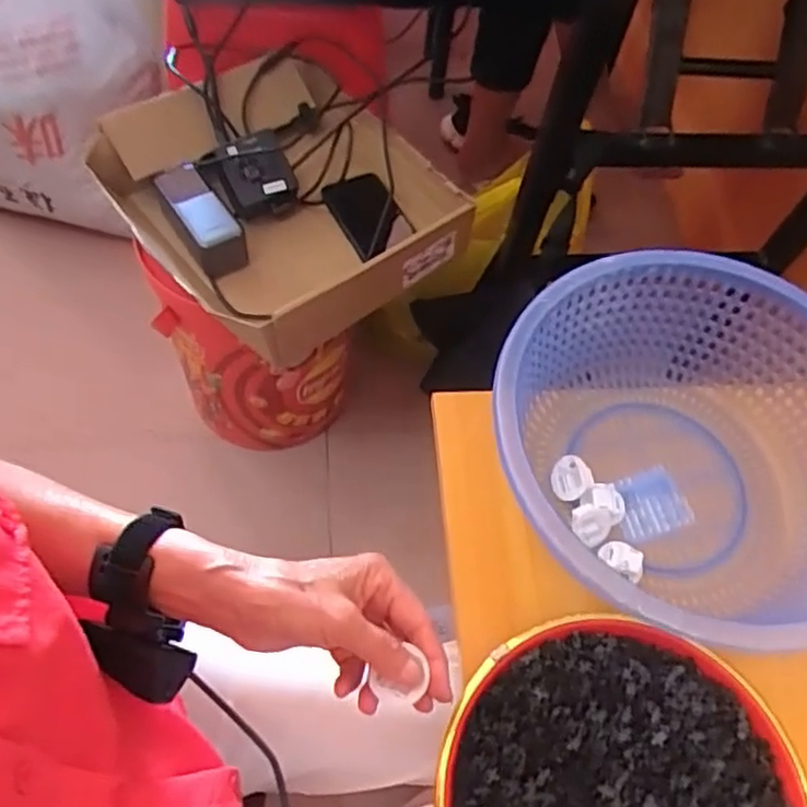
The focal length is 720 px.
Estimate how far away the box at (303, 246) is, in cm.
81.5
